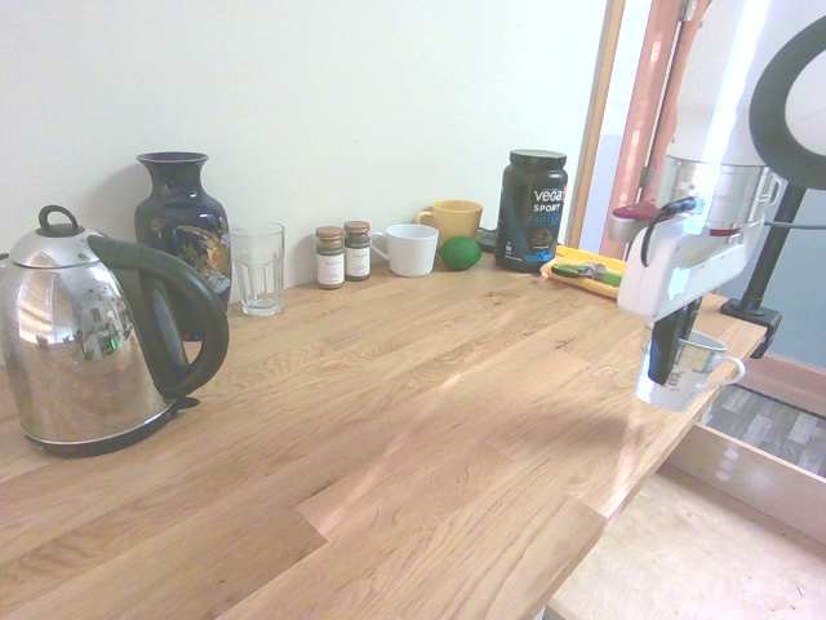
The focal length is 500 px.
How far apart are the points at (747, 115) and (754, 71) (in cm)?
3.0
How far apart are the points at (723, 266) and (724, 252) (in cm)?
1.7
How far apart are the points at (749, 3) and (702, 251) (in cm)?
18.6
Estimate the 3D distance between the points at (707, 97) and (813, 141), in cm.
12.2
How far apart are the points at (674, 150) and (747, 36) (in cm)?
9.1
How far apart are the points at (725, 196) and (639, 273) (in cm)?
9.0
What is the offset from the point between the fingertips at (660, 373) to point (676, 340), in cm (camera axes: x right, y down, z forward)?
-0.2, -3.7, -3.6
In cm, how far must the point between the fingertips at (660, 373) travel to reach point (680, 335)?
5.5
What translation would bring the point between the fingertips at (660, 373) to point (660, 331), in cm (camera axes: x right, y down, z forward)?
-1.5, -4.6, -3.0
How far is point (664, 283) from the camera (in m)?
0.399
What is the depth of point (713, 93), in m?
0.383
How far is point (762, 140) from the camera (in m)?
0.317
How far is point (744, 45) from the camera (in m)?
0.362
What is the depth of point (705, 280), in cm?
45.7
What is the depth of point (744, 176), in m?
0.392
